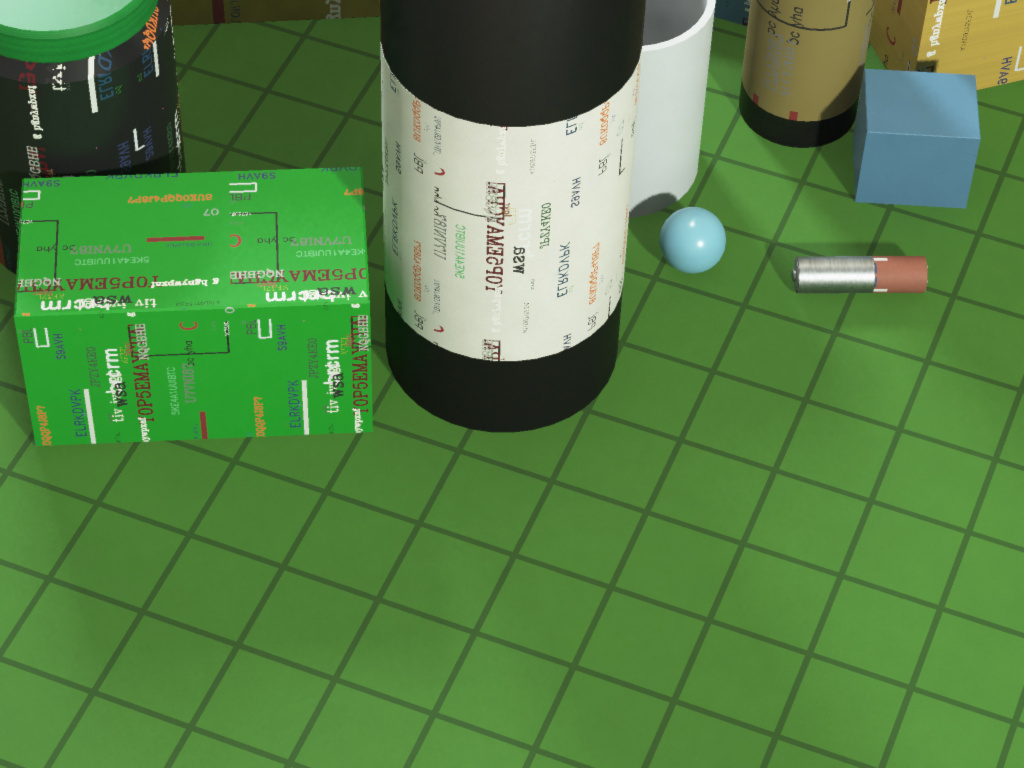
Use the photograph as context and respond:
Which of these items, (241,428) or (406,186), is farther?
(241,428)

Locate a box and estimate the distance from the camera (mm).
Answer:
(194, 305), 939 mm

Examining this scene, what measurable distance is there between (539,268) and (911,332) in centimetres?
17.7

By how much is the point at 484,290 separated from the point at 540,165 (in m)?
0.06

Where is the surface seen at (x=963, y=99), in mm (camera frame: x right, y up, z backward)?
(178, 112, -1065)

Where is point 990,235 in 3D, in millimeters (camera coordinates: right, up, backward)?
(189, 59, -1071)

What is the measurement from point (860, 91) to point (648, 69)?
0.11m

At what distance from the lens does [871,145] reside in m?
1.06

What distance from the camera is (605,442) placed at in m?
1.00

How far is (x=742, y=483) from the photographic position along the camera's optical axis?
3.233 feet

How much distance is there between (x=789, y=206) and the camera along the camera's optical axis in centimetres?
107.9

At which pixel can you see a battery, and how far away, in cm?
(860, 274), 103.8 cm

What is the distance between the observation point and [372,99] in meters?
1.11

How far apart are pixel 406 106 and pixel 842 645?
24.0 cm

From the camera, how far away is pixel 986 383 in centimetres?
102.0

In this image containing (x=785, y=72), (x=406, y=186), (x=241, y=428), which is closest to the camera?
(x=406, y=186)

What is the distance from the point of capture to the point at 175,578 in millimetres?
951

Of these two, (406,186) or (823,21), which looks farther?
(823,21)

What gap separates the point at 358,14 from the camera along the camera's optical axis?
114.4 centimetres
